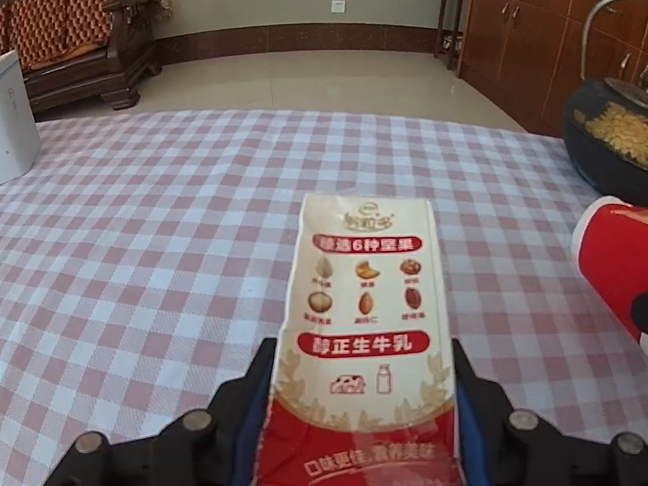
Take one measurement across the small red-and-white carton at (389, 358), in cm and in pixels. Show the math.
Actual span ~ 4.8 cm
Opposite edges: (276, 353), (452, 361)
Span in the image = sqrt((452 - 276)**2 + (361 - 353)**2) = 176 px
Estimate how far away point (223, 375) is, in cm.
16.0
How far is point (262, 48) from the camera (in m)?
2.09
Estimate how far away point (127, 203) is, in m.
0.25
